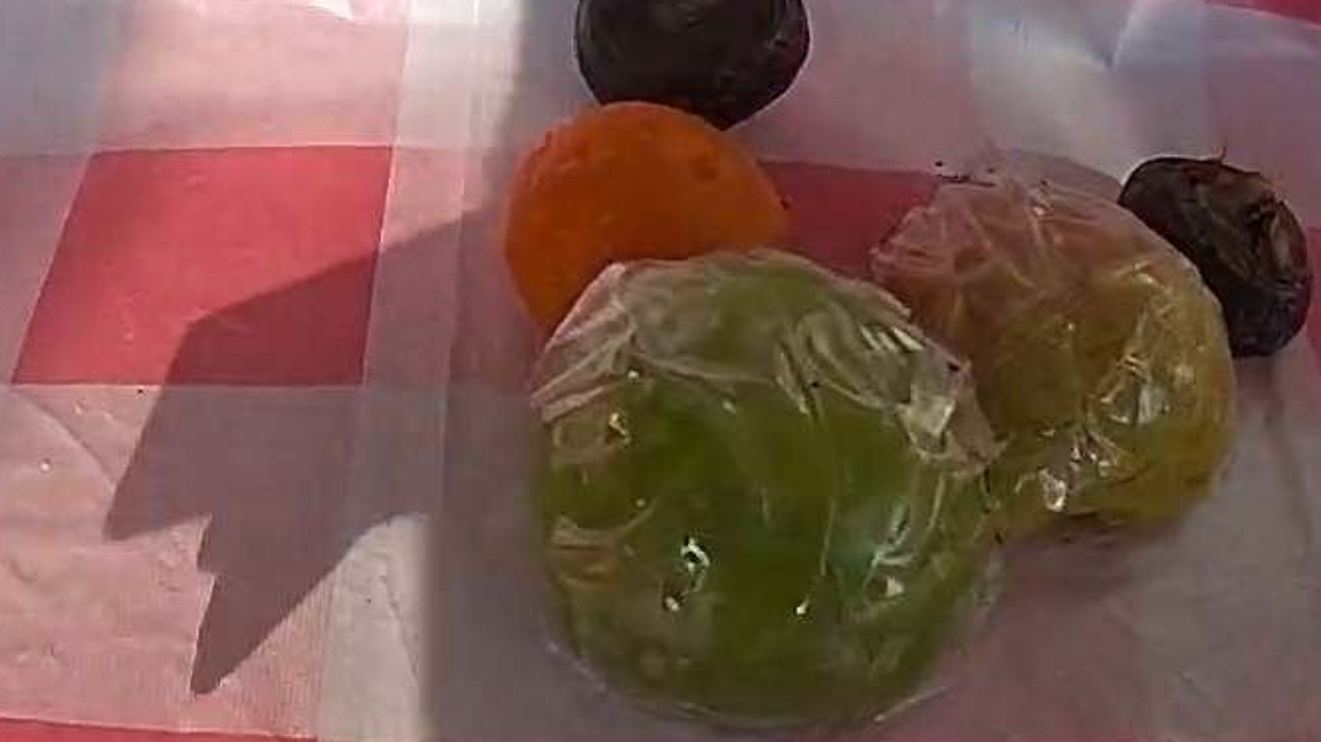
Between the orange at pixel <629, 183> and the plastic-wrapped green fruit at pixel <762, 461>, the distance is 53 mm.
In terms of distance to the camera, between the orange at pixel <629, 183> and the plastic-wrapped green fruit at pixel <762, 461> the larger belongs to the orange.
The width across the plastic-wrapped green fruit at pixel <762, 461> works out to 50 mm.
